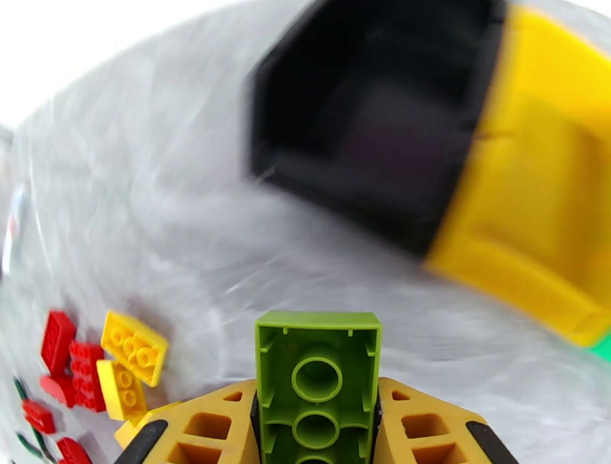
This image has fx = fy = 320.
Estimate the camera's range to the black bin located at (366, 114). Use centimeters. 21.6 cm
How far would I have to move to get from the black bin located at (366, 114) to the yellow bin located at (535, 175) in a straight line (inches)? 5.1 in
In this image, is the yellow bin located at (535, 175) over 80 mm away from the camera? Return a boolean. true
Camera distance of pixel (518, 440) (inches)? 5.7 in
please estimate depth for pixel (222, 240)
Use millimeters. 222 mm
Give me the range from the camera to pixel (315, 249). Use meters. 0.206 m
